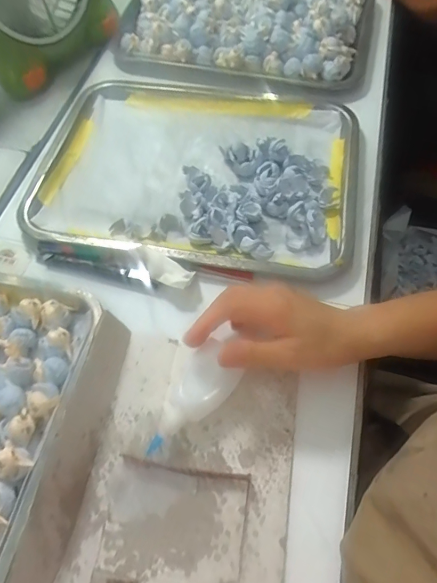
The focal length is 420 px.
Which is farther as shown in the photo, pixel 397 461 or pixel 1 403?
pixel 1 403

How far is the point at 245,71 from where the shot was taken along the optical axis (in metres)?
0.556

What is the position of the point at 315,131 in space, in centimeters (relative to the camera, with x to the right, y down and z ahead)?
(12.0, -19.7, 51.9)

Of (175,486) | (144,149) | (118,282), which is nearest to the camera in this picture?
(175,486)

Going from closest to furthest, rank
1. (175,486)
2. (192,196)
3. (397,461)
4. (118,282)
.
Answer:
(397,461) → (175,486) → (118,282) → (192,196)

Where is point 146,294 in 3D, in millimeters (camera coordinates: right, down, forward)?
(-70, 3, 414)

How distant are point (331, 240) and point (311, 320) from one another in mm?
141

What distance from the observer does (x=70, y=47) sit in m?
0.596

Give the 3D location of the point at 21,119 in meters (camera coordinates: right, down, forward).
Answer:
(-0.267, -0.234, 0.571)

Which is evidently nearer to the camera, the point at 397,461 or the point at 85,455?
the point at 397,461

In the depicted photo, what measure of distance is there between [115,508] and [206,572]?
79mm

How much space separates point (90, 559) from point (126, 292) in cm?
22.3

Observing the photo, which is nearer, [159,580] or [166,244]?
[159,580]

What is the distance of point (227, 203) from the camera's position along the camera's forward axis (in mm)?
456

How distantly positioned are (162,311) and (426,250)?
63.4cm

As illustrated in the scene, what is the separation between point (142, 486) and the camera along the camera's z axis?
32.2 centimetres

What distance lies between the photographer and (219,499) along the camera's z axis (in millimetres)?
314

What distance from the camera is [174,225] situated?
0.446 metres

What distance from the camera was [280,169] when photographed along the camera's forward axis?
1.565 ft

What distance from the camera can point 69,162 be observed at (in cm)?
50.6

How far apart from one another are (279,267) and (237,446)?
0.169 meters

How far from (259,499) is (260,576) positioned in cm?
4.8

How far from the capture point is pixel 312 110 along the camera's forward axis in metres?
0.515
